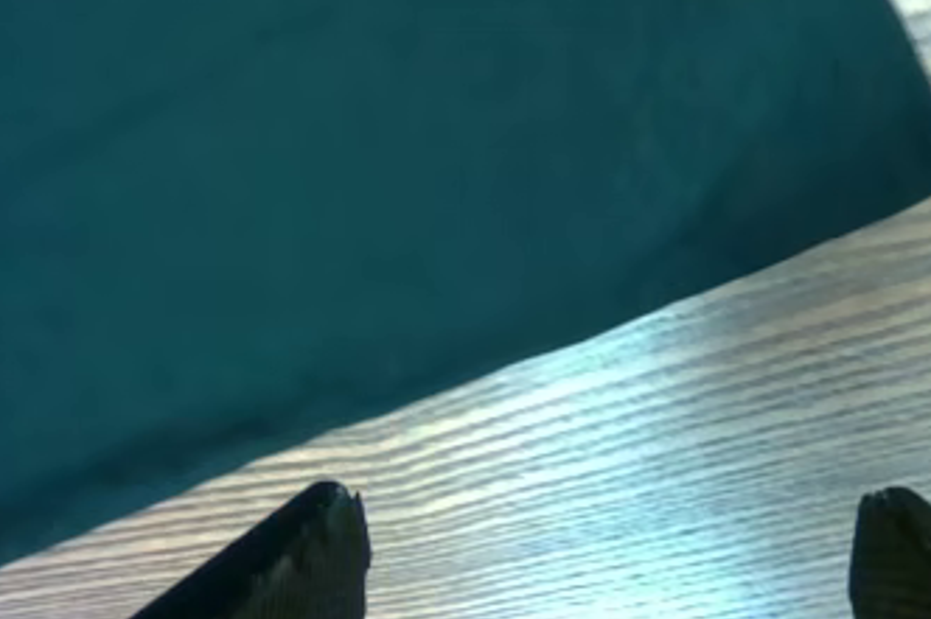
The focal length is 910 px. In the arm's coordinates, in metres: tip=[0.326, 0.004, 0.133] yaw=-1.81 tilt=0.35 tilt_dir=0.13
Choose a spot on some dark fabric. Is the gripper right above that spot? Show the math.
Dark fabric: pixel (312, 49)
Where the gripper would land: (681, 281)
Offset right in the image ~ -0.100 m
Offset up in the image ~ 0.060 m
Image right, in the arm's axes = (cos(yaw), sin(yaw)) = (cos(-1.81), sin(-1.81)) = (-0.237, -0.972)
Image up, in the arm's axes = (-sin(yaw), cos(yaw)) = (0.972, -0.237)
Move = offset right * image right + offset up * image up = -0.100 * (-0.237, -0.972) + 0.060 * (0.972, -0.237) = (0.082, 0.083) m
Target = tip + move = (0.326, 0.004) + (0.082, 0.083) = (0.408, 0.087) m
Length of the move = sqrt(0.082**2 + 0.083**2) = 0.117 m
Lined up (within 0.02 m)? 0.117 >= 0.02, so no
